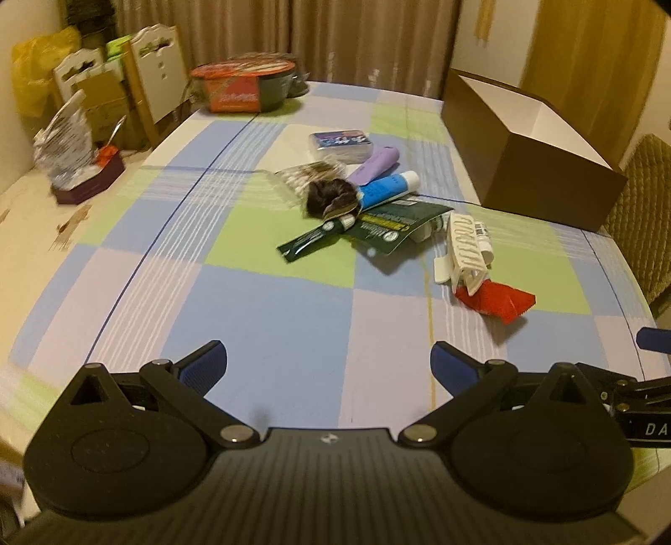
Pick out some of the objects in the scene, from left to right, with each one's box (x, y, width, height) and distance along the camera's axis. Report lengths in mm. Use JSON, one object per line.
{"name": "brown open box", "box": [51, 151, 74, 54], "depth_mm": 837}
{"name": "red packet", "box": [96, 144, 23, 24], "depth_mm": 845}
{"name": "white chair", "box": [122, 24, 67, 124], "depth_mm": 876}
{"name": "dark brown hair scrunchie", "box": [306, 178, 53, 41], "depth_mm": 324}
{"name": "dark green packet", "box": [346, 198, 107, 56], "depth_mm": 304}
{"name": "purple tube", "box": [348, 146, 52, 40], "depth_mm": 402}
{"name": "blue tube", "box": [357, 171, 62, 39], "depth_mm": 357}
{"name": "white plastic clip", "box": [434, 211, 54, 85], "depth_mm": 247}
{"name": "brown open box", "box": [441, 69, 185, 162], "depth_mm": 319}
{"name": "red packet", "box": [455, 279, 81, 46], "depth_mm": 236}
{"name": "white bottle", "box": [475, 221, 19, 45], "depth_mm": 303}

